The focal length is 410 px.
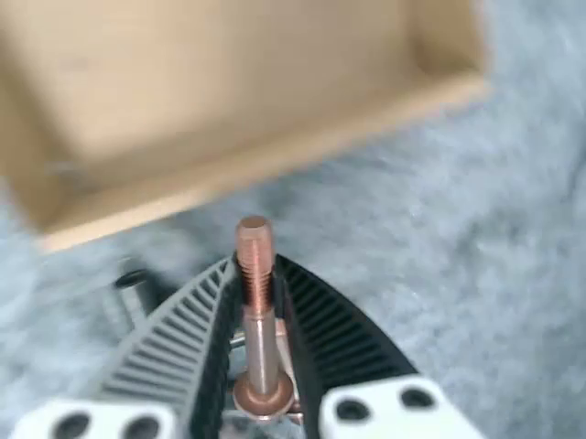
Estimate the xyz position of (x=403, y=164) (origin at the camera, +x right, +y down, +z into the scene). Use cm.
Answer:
(4.5, -2.5, 16.7)

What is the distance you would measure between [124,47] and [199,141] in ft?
0.144

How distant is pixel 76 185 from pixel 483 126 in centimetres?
16.5

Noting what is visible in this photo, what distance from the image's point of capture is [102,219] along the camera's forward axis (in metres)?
0.131

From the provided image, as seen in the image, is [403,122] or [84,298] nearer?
[403,122]

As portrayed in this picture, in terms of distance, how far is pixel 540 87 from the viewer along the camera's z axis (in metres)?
0.159

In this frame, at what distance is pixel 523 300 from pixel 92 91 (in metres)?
0.202

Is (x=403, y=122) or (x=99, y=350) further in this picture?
(x=99, y=350)

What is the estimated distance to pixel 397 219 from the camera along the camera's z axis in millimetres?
174

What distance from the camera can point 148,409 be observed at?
0.072 m

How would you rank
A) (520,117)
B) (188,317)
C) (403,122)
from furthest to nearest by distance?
(520,117) > (403,122) > (188,317)

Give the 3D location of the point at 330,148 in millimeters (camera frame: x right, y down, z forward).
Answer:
(12, -24, 129)

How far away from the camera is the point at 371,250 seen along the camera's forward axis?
17.7cm

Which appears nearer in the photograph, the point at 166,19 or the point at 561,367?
the point at 166,19

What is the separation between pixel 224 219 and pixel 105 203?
0.047 metres

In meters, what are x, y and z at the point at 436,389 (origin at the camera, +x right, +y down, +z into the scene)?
(0.027, 0.031, 0.078)

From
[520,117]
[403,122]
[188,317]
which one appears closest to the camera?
[188,317]

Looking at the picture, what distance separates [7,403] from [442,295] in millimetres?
214

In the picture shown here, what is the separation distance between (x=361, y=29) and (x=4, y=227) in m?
0.171

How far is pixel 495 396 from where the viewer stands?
0.200 metres

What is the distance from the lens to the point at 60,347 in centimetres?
19.4

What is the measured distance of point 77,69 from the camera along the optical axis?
159 millimetres

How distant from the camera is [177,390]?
0.081 metres
